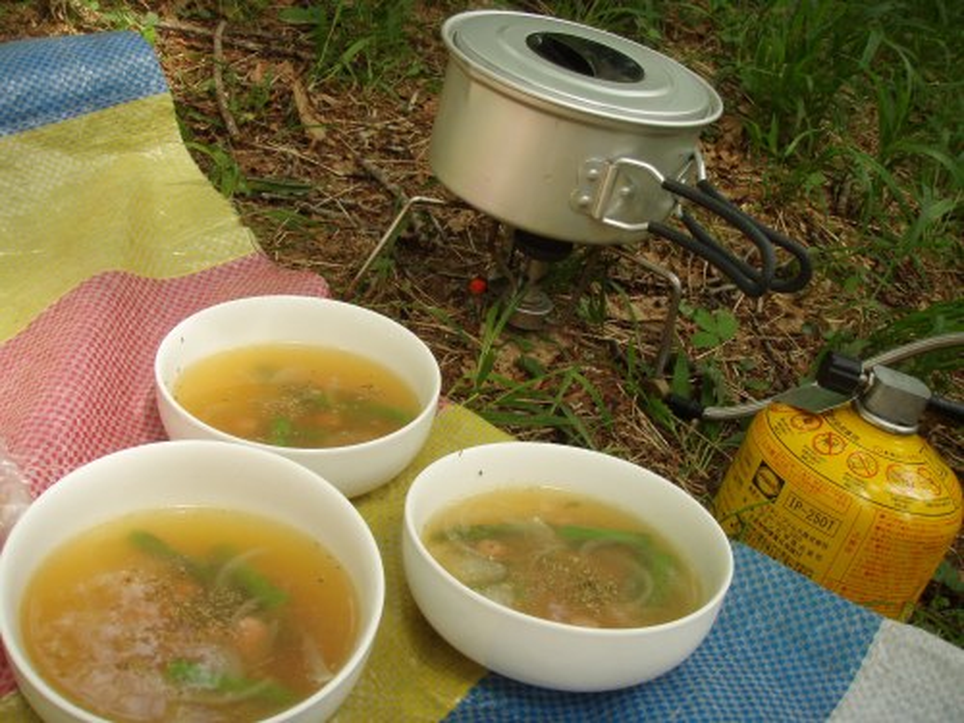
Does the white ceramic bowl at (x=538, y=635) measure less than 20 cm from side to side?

yes

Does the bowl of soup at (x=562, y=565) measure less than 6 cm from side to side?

no

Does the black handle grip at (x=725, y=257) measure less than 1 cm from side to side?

no

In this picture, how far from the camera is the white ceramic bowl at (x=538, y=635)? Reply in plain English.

62.1 cm or so.

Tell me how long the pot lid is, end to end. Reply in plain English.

I make the pot lid about 15.1 cm.

